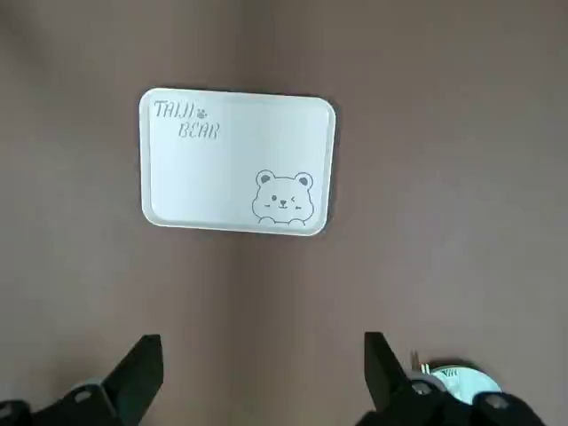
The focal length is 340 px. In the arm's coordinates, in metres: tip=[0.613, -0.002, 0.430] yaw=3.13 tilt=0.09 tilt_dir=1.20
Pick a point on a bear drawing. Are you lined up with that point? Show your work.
Bear drawing: pixel (282, 201)
Going straight down, the gripper lands at: (289, 196)
Offset right in the image ≈ -0.011 m
Offset up in the image ≈ -0.009 m
Image right, in the arm's axes = (cos(yaw), sin(yaw)) = (cos(3.13), sin(3.13)) = (-1.000, 0.012)
Image up, in the arm's axes = (-sin(yaw), cos(yaw)) = (-0.012, -1.000)
Move = offset right * image right + offset up * image up = -0.011 * (-1.000, 0.012) + (-0.009) * (-0.012, -1.000) = (0.011, 0.009) m
Goal = tip + move = (0.613, -0.002) + (0.011, 0.009) = (0.624, 0.007) m
Length of the move = sqrt(0.011^2 + 0.009^2) = 0.014 m
Lined up (within 0.02 m)? 0.014 < 0.02, so yes
